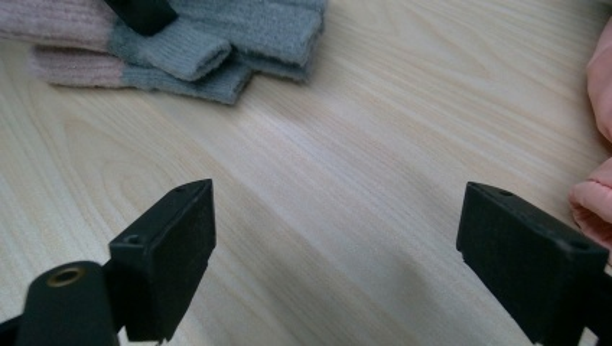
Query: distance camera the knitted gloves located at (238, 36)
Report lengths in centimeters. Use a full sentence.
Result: In camera coordinates, the knitted gloves located at (238, 36) has a depth of 15.4 centimeters.
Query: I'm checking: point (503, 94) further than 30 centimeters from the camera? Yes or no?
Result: No
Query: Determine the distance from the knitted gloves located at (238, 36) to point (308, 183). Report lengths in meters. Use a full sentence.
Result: Measured in 3D, the distance from the knitted gloves located at (238, 36) to point (308, 183) is 0.081 meters.
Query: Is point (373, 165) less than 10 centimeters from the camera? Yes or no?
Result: No
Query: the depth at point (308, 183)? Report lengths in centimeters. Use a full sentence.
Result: Point (308, 183) is at a depth of 13.9 centimeters.
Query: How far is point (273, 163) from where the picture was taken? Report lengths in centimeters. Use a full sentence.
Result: From the viewpoint of this photo, point (273, 163) is 14.5 centimeters away.
